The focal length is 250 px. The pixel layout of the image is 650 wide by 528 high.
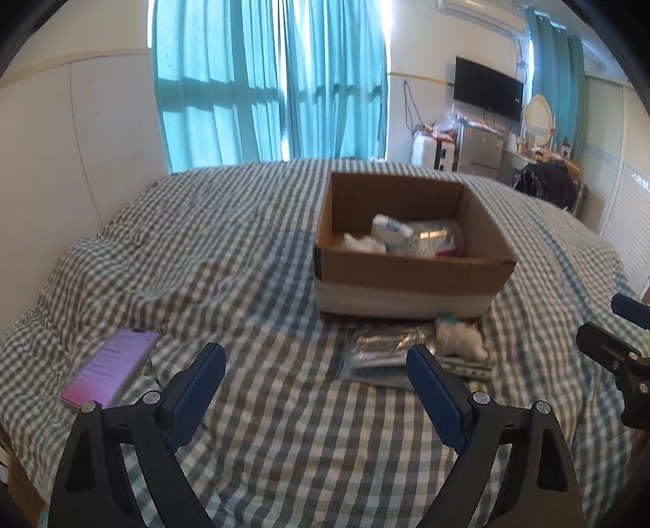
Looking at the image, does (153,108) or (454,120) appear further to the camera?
(454,120)

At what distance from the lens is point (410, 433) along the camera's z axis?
0.564 feet

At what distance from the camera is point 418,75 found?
1.44m

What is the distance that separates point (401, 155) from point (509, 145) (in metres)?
1.06

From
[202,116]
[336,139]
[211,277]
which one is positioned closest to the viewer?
[211,277]

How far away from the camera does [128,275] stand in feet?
1.13

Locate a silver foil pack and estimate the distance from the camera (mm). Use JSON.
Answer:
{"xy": [386, 344], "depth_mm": 233}

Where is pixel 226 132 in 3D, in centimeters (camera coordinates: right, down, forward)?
(-46.6, -77.2, 109.7)

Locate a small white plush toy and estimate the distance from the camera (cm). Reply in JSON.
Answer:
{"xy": [461, 336], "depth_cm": 22.5}

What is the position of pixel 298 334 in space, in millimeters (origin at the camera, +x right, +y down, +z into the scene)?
(-19, 64, 278)

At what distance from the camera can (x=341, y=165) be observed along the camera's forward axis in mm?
599

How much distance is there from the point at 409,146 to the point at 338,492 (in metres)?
2.34

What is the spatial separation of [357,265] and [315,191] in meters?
0.34

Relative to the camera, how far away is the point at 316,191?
50.7 cm

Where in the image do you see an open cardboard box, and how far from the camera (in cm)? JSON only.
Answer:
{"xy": [411, 275], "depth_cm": 22.1}

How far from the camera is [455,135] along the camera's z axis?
1.49 metres

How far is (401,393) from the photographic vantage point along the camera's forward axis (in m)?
0.21

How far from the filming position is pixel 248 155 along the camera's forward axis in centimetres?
135.1

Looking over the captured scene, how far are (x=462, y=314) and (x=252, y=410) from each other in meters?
0.25

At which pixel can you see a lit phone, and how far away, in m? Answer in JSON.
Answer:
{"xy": [110, 367], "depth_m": 0.198}

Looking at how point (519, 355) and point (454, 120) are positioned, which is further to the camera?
point (454, 120)
